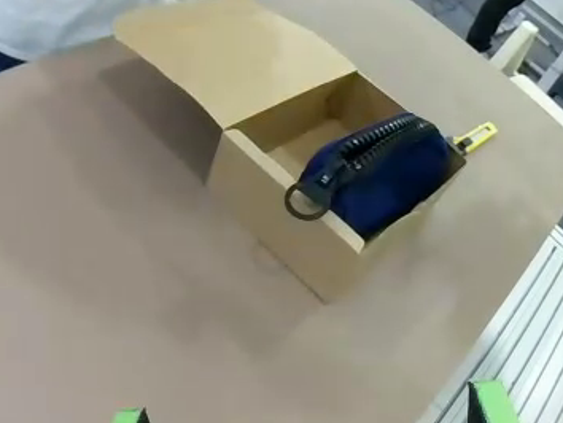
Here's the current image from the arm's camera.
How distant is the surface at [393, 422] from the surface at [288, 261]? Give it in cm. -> 19.2 centimeters
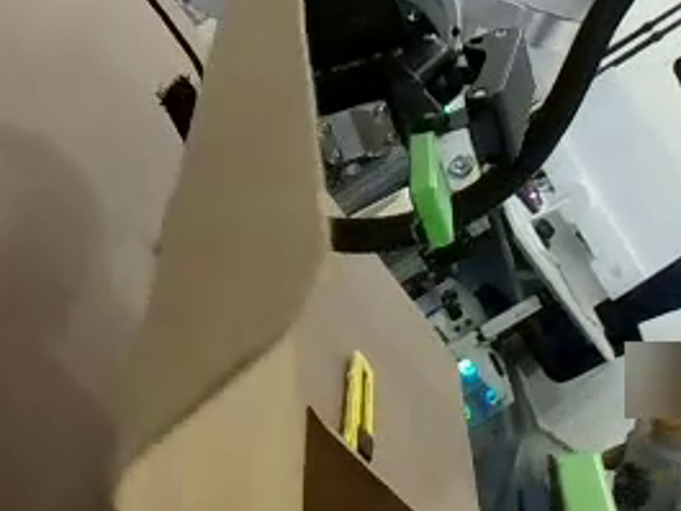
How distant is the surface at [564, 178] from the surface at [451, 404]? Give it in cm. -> 181.4 centimeters
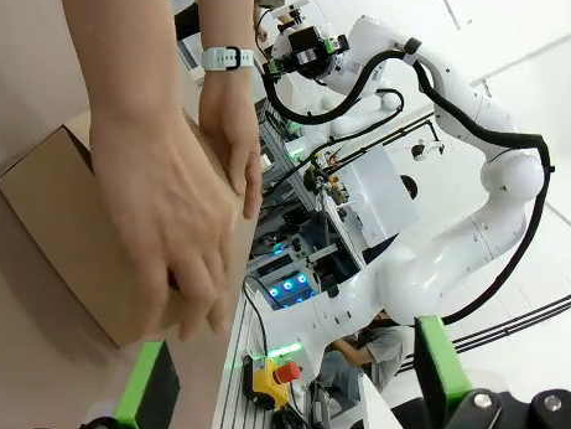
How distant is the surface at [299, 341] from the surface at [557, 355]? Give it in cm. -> 228.2 centimeters
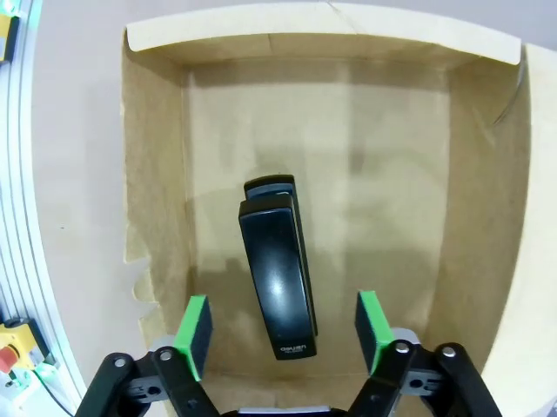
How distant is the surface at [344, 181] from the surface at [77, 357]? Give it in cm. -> 29.9 centimeters
